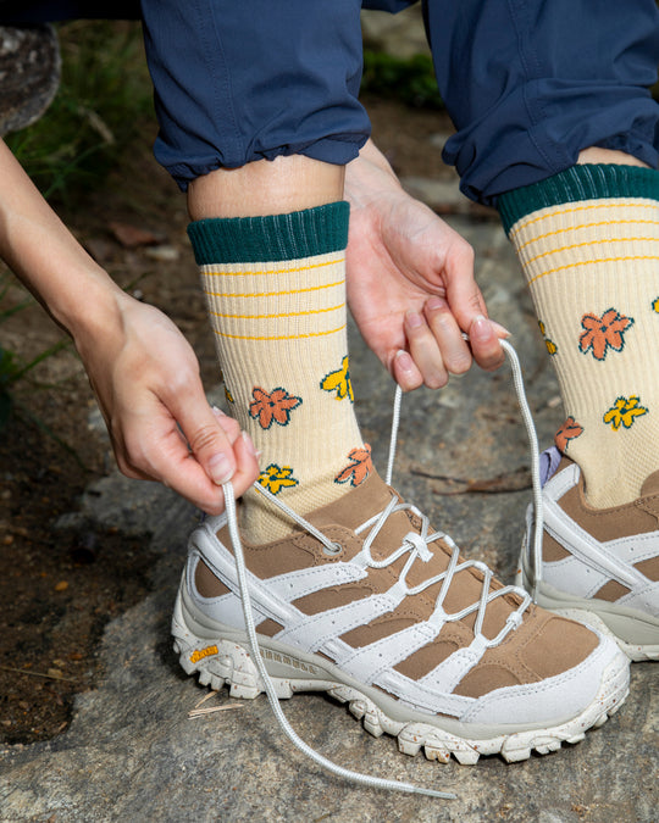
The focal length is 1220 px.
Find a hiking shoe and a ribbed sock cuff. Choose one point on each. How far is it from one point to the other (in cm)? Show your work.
Hiking shoe: at (396, 633), depth: about 72.4 cm
Ribbed sock cuff: at (271, 235), depth: about 68.2 cm
Gap across the image: about 24.1 cm
Depth gap = 72.4 - 68.2 = 4.2 cm
Distance = sqrt(gap across the image^2 + depth gap^2) = sqrt(24.1^2 + 4.2^2) = 24.5 cm
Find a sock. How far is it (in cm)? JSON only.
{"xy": [286, 354], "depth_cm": 70.7}
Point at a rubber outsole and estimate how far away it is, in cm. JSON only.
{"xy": [374, 713], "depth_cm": 73.0}
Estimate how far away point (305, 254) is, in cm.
69.2
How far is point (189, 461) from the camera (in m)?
0.635
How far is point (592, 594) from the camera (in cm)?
77.9
